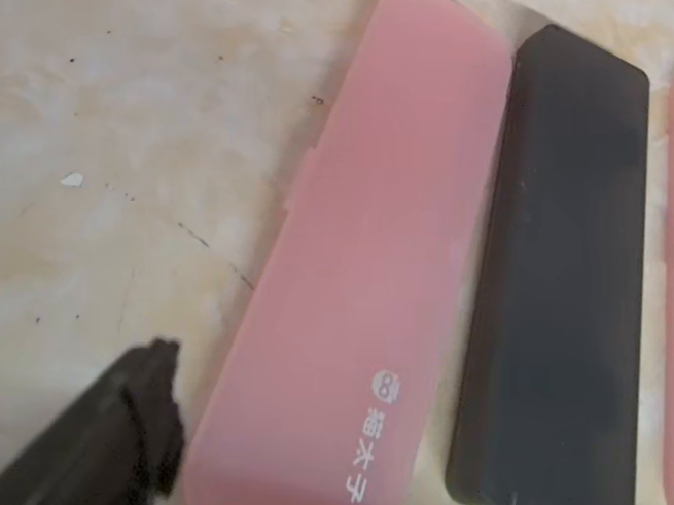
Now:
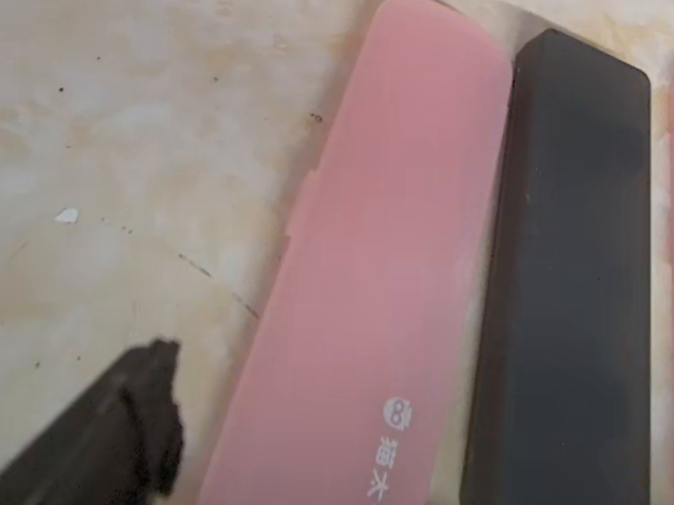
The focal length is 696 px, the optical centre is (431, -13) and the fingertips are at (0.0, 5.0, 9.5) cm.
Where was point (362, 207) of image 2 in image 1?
[359, 187]
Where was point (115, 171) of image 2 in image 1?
[120, 140]
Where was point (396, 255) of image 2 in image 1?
[391, 236]
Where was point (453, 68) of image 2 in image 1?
[454, 59]
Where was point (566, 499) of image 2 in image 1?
[551, 486]
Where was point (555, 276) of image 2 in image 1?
[547, 264]
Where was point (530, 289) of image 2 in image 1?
[522, 275]
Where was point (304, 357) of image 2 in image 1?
[295, 328]
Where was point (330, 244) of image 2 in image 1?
[326, 221]
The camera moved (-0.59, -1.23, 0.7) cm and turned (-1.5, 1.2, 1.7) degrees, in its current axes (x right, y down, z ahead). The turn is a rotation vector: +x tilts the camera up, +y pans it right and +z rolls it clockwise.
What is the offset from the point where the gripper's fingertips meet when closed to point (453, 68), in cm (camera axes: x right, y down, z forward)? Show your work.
In image 1: (454, 59)
Lens distortion: small
With the camera's turn undone = (454, 59) rotated by (1.5, -1.2, -1.7) degrees = (441, 40)
Disparity in y = 40 - 68 = -28 px
Pixels from centre = 40 - (-13) = 53 px
Depth = (focal length * move down - pixels from centre * move ahead) / disparity = (696 * (-1.23) - 53 * 0.7) / (-28) = (-856.08 - 37.1) / (-28) = -893.18 / (-28) = 31.9 cm
Right of the camera ~ 1.0 cm
Down from the camera ~ 3.5 cm
Offset = (right, down, depth) - fingertips = (1.0, 3.5, 31.9) - (0.0, 5.0, 9.5) = (1.0, -1.5, 22.4) cm
Between the fingers? no
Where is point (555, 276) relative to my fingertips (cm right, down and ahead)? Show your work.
In image 1: (547, 264)
Lens distortion: small
With the camera's turn undone = (547, 264) rotated by (1.5, -1.2, -1.7) degrees = (539, 239)
Disparity in y = 239 - 276 = -37 px
Pixels from centre = 239 - (-13) = 252 px
Depth = (focal length * move down - pixels from centre * move ahead) / disparity = (696 * (-1.23) - 252 * 0.7) / (-37) = (-856.08 - 176.4) / (-37) = -1032.48 / (-37) = 27.9 cm
Right of the camera ~ 5.0 cm
Down from the camera ~ 10.8 cm
Offset = (right, down, depth) - fingertips = (5.0, 10.8, 27.9) - (0.0, 5.0, 9.5) = (5.0, 5.8, 18.4) cm
Between the fingers? no
